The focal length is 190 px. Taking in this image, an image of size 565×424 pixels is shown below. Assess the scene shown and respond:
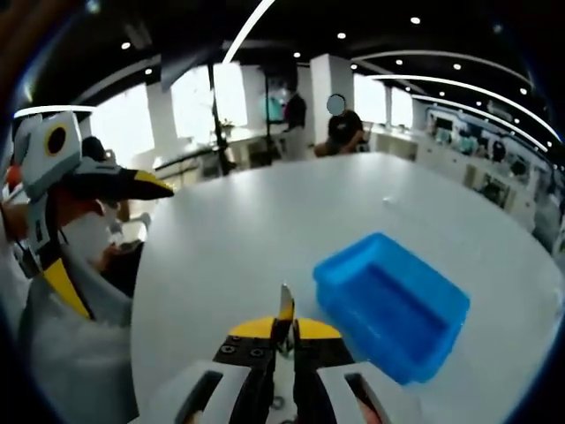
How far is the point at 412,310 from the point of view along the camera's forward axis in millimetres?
181

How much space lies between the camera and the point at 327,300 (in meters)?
0.19

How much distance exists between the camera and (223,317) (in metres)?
0.20

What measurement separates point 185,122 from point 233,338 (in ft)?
14.54

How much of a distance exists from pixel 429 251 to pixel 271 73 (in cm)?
184.2

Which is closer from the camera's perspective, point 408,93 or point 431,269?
point 431,269

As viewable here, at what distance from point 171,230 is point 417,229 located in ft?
1.78

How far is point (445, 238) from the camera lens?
0.948 ft

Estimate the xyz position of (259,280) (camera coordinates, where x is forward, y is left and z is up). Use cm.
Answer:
(25.4, 3.5, -7.7)

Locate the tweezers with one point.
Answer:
[284,309]

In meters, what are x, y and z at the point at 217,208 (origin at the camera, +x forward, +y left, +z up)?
(0.452, 0.170, 0.045)

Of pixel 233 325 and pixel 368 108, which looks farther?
pixel 368 108

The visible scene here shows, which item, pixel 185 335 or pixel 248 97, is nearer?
pixel 185 335

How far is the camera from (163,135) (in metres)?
3.14

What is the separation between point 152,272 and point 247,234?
0.20m

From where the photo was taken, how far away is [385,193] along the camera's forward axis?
47.4 cm

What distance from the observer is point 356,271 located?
0.24 metres

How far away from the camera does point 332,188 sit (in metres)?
0.51
